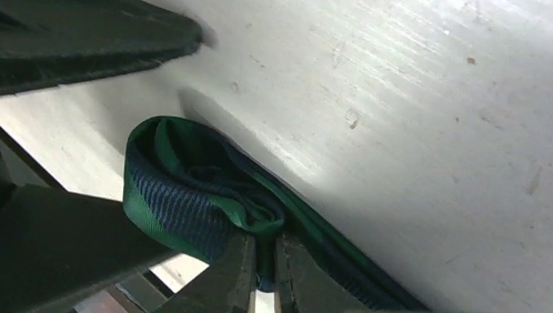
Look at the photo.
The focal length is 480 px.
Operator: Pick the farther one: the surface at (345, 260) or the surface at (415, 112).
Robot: the surface at (345, 260)
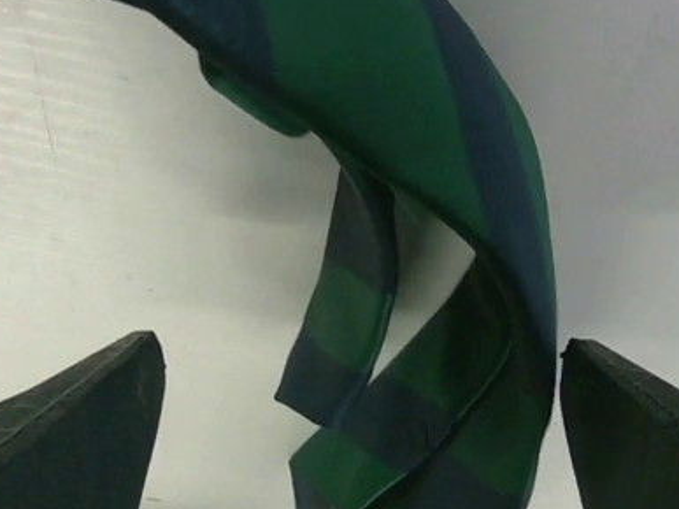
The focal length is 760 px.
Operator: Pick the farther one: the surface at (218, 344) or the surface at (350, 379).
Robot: the surface at (218, 344)
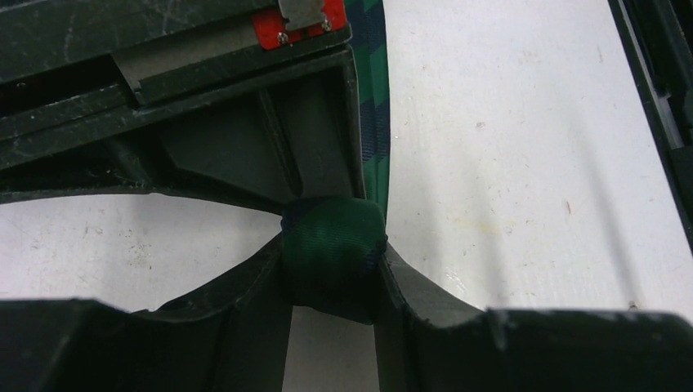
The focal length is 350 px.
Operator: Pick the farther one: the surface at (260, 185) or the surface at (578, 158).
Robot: the surface at (578, 158)
